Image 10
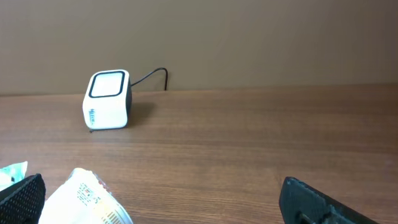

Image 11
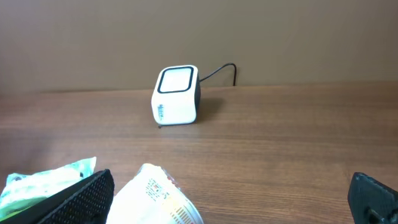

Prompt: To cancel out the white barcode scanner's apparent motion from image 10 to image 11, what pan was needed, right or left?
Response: right

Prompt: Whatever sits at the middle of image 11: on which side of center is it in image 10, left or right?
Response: left

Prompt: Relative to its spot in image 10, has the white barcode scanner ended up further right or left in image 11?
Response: right

